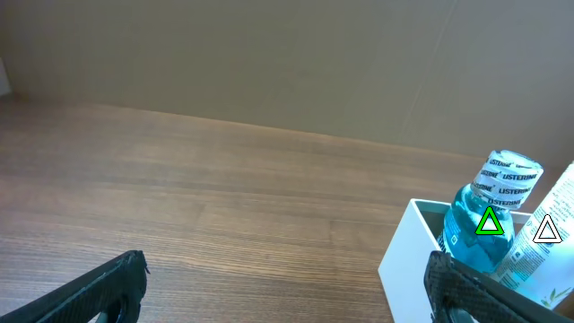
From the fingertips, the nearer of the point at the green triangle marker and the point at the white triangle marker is the point at the green triangle marker.
